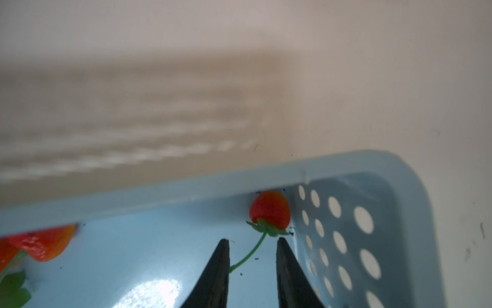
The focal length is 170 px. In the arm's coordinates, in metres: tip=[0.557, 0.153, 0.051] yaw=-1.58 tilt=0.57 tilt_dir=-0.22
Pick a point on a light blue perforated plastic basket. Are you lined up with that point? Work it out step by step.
Light blue perforated plastic basket: pixel (135, 257)
Spot straight below the gripper: (241, 230)
Gap right in the image ~ -0.073 m
Gap up in the image ~ -0.016 m
Image right, in the arm's axes = (cos(yaw), sin(yaw)) = (cos(-1.58), sin(-1.58)) = (-0.009, -1.000)
Image up, in the arm's axes = (-sin(yaw), cos(yaw)) = (1.000, -0.009)
Move = gap right * image right + gap up * image up = -0.073 * (-0.009, -1.000) + (-0.016) * (1.000, -0.009) = (-0.015, 0.073) m
New position = tip + move = (0.557, 0.153) + (-0.015, 0.073) = (0.542, 0.226) m
Distance to move = sqrt((-0.015)**2 + 0.073**2) = 0.075 m
Lined up (within 0.02 m)? 0.075 >= 0.02, so no
